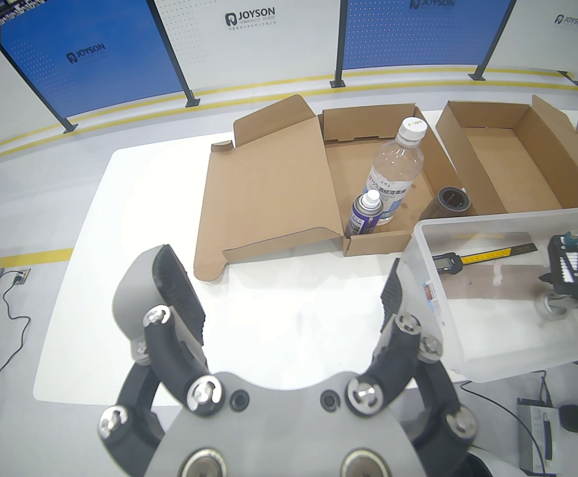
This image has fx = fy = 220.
Query: Determine whether the small spray can is narrower than 0.09 m.
Result: yes
Query: Need depth of the small spray can from the camera.
Result: about 0.303 m
